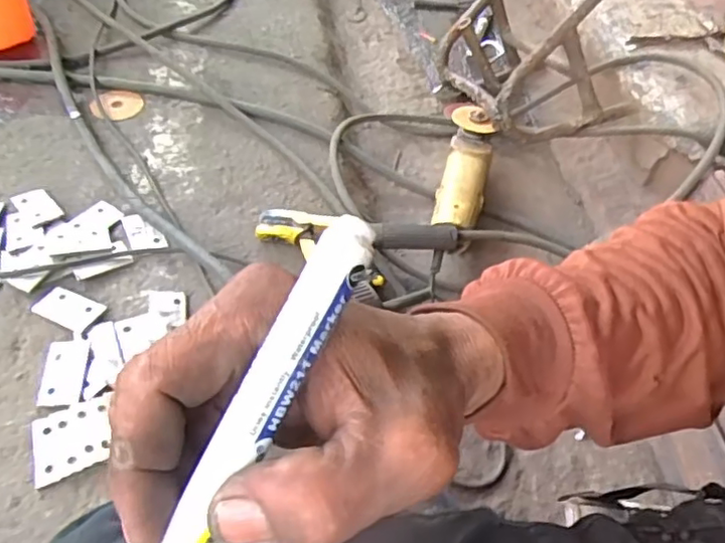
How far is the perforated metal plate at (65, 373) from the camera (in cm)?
62.5
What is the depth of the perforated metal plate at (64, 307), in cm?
67.3
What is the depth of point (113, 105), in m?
0.93
